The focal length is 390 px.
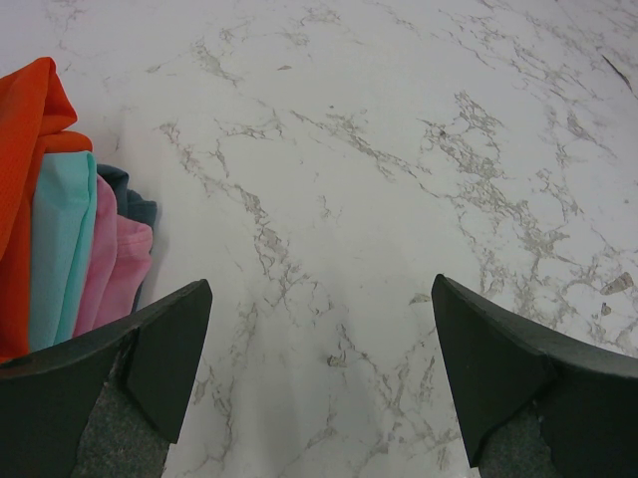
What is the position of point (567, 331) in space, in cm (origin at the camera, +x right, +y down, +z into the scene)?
(14.1, 5.3, 22.4)

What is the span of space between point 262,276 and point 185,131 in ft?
0.445

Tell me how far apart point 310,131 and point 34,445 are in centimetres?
26.4

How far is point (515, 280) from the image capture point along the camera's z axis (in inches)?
9.43

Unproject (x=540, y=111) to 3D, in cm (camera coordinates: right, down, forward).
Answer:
(17.7, -10.6, 31.8)

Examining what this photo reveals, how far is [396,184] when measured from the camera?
0.274 meters

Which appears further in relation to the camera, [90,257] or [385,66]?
[385,66]

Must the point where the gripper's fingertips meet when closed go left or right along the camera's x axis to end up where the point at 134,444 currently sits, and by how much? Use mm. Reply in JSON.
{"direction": "left", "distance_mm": 42}

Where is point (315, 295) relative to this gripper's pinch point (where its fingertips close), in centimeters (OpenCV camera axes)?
(-0.4, 1.4, 8.1)

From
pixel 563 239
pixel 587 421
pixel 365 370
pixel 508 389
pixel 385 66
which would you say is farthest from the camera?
pixel 385 66

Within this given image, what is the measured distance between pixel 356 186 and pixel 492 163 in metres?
0.105

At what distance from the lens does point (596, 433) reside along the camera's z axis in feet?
0.201

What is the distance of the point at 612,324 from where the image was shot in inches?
8.94

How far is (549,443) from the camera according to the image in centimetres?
7.3

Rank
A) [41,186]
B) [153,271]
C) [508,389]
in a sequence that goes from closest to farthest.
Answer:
[508,389] < [41,186] < [153,271]

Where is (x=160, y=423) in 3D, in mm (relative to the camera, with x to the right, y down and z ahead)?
(-44, 49, 104)

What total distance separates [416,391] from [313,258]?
0.314 ft

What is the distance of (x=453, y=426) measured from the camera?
0.197 metres

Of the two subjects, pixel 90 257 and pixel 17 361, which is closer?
pixel 17 361

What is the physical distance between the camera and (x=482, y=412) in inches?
4.06

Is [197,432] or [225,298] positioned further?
[225,298]

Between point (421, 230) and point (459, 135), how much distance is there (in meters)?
0.095

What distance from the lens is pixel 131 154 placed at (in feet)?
0.918

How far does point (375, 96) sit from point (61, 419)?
1.007 feet

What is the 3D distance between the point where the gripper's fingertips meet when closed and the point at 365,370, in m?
0.083

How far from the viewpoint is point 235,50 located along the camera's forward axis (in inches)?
13.55

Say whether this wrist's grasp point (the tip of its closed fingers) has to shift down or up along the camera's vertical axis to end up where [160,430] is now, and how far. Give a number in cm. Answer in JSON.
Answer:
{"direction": "down", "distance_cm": 3.3}
